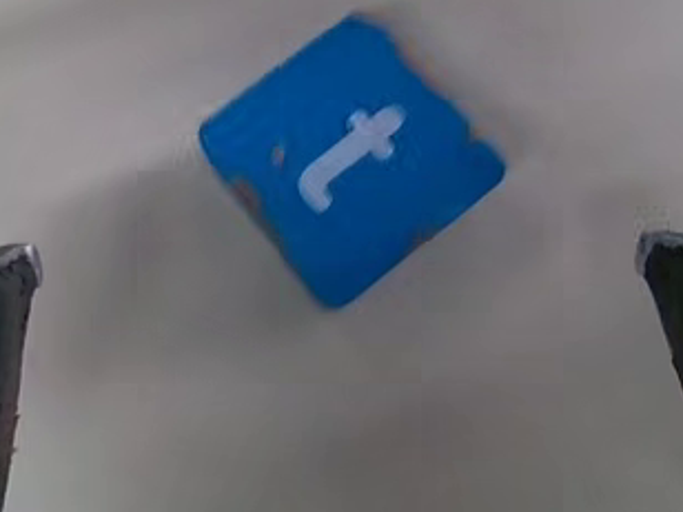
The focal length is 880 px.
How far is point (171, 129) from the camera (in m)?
0.127
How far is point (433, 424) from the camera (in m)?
0.114
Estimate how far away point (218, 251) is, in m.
0.122
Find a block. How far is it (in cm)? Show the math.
Location: (349, 182)
Edge pixels: (281, 65), (420, 243)
Size in pixels = √((420 - 281)² + (243 - 65)²) = 226 px
True size ≈ 3.0 cm
Distance from the camera = focal length × true size / size in pixels = 880 × 3.0 / 226 = 11.7 cm
